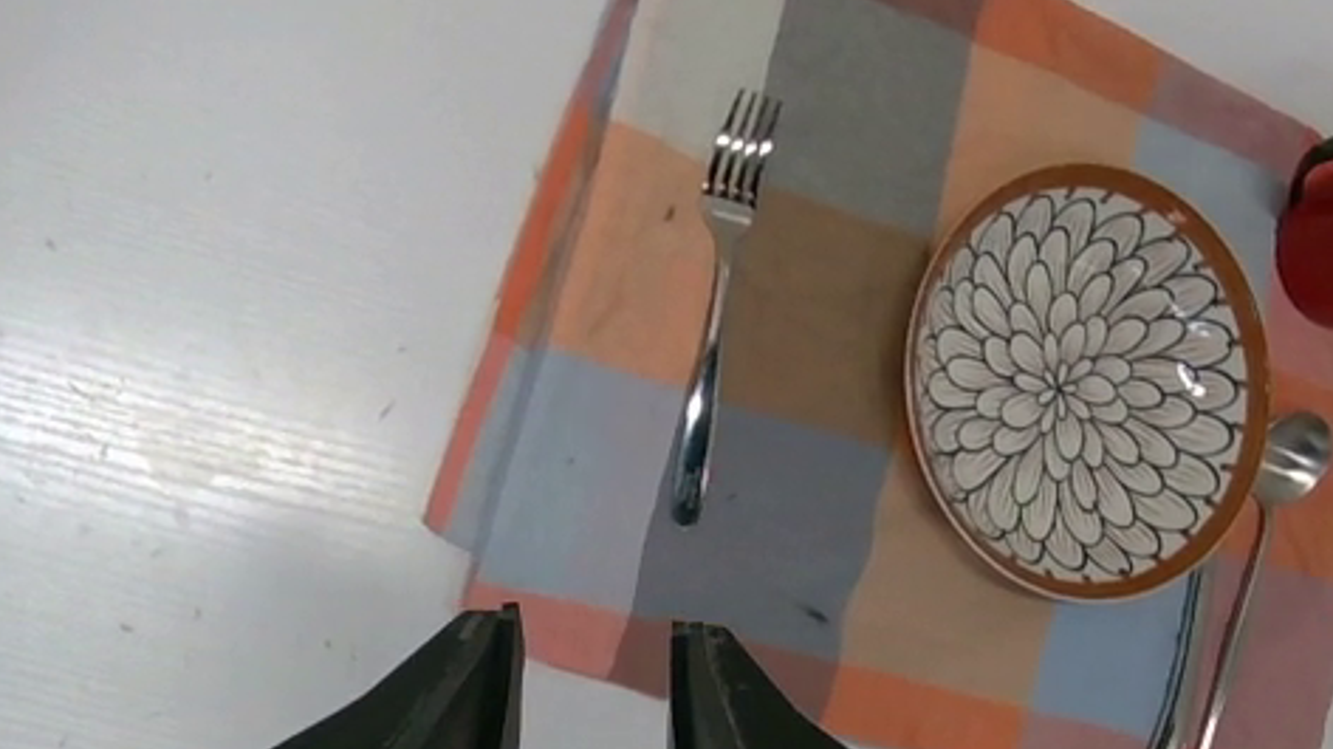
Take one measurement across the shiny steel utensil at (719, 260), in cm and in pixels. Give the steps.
Real size ≈ 19.2 cm
Edge pixels: (670, 511), (752, 92)
Apparent size = sqrt((752 - 670)^2 + (511 - 92)^2) = 427 px
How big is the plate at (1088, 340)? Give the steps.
Real size ≈ 20.3 cm
Edge pixels: (1087, 165), (1087, 597)
Apparent size = 597 - 165 = 432 px
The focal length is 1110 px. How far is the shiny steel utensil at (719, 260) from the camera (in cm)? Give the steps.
Depth = focal length * real size / apparent size = 1110 * 19.2 / 427 = 49.9 cm
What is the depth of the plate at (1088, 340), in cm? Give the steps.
Depth = focal length * real size / apparent size = 1110 * 20.3 / 432 = 52.2 cm
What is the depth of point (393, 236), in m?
0.457
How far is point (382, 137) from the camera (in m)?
0.455
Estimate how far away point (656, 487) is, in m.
0.484
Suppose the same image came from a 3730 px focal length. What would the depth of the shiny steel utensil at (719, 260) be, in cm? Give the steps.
Depth = focal length * real size / apparent size = 3730 * 19.2 / 427 = 167.7 cm
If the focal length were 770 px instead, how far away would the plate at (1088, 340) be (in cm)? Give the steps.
Depth = focal length * real size / apparent size = 770 * 20.3 / 432 = 36.2 cm
